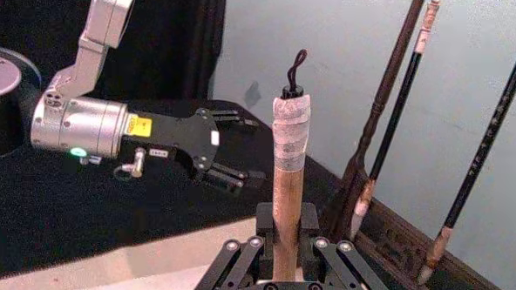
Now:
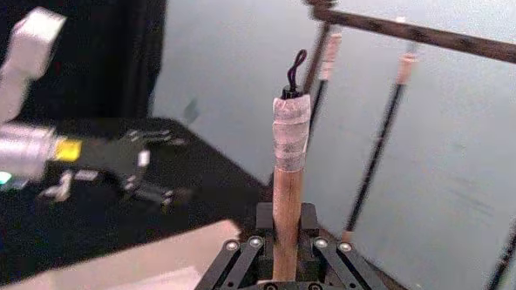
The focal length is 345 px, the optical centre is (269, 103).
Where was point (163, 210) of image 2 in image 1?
[236, 192]
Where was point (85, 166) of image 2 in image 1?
[157, 145]
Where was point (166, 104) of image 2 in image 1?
[227, 87]
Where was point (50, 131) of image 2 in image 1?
[123, 106]
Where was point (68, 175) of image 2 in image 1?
[140, 153]
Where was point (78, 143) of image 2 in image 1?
[150, 120]
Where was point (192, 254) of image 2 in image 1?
hidden
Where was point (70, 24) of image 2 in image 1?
[135, 8]
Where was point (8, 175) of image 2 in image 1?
[84, 150]
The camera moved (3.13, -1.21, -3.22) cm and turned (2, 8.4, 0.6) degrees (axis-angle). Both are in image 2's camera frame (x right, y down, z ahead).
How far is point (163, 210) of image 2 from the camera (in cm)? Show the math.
In image 1: (236, 192)
Lens distortion: small
Without the rotation = (236, 192) rotated by (-2, -8.4, -0.6) degrees = (184, 208)
Shift in x = 184 - 163 = 21 px
Pixels from centre = 184 - 269 = -85 px
Depth = (focal length * move right - pixels from centre * move ahead) / shift = (345 * 3.13 - (-85) * (-3.22)) / 21 = (1079.85 - 273.7) / 21 = 806.15 / 21 = 38.4 cm
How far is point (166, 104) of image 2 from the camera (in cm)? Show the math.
In image 1: (227, 87)
Lens distortion: small
Without the rotation = (227, 87) rotated by (-2, -8.4, -0.6) degrees = (174, 100)
Shift in x = 174 - 166 = 8 px, too small to triangulate
Depth ≈ 97.5 cm
